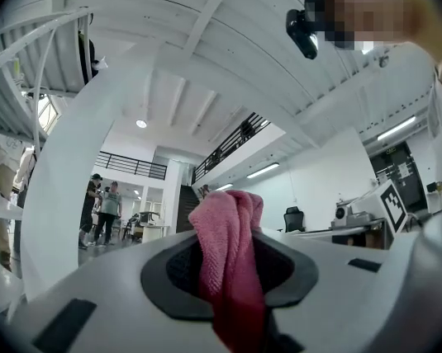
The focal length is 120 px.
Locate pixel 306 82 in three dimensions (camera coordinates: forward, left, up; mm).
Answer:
(1278, -1224, 1342)

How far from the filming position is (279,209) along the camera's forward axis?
10.604ft

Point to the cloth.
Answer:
[229, 276]

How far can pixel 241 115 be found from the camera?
18.292ft

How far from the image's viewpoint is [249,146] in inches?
111.92

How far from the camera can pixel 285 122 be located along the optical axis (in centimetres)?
175.6

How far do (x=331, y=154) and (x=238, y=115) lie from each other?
180.20 inches

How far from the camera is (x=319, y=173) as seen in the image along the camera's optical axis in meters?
2.405

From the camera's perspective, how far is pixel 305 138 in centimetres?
207.5

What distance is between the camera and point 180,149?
6.796m

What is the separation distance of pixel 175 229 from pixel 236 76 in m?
2.599

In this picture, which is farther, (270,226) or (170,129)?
(170,129)

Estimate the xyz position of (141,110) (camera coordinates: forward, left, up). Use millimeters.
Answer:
(5181, 4036, 3211)

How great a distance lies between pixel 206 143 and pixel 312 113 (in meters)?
6.580

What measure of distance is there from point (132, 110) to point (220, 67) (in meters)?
6.166

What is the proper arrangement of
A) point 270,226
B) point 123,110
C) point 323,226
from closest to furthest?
point 323,226 < point 270,226 < point 123,110

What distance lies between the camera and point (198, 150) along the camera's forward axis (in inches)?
287.90

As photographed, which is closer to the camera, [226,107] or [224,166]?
[224,166]
